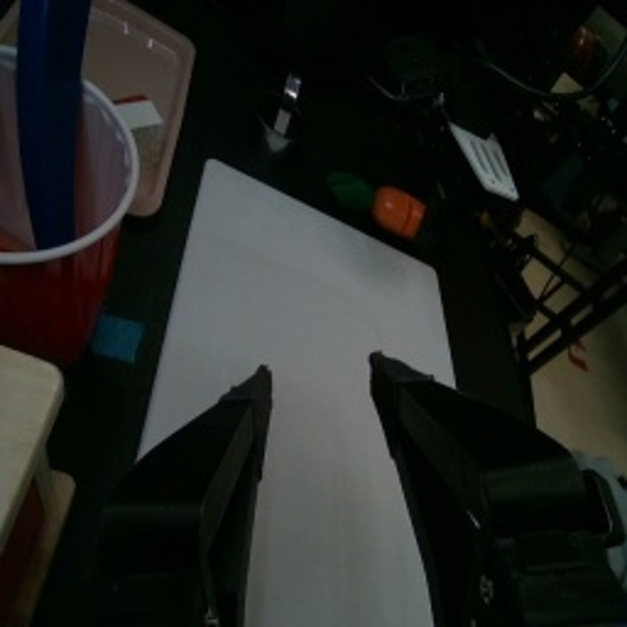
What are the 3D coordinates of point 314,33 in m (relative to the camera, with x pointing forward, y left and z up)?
(0.472, -0.001, 0.263)

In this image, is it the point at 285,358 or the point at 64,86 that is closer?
the point at 64,86

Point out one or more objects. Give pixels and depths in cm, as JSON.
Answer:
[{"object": "red cup", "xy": [60, 302], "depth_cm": 17.4}]

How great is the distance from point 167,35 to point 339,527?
0.40 metres

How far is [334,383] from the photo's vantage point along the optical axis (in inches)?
12.64

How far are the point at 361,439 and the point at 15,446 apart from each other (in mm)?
238

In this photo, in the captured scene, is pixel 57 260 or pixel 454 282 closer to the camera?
pixel 57 260

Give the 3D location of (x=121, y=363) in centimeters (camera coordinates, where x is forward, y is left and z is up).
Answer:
(25.1, 12.7, -2.3)

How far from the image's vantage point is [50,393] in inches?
4.96

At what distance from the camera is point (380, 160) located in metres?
0.50

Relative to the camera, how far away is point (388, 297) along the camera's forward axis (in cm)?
39.5

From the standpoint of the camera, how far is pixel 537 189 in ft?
2.23

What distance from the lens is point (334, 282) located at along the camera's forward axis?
0.37 m

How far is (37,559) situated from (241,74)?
40.2cm

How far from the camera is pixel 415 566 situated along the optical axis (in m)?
0.28

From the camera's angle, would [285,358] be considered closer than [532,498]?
No

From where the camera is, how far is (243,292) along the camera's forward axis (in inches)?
12.50

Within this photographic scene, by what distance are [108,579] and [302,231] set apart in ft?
1.07
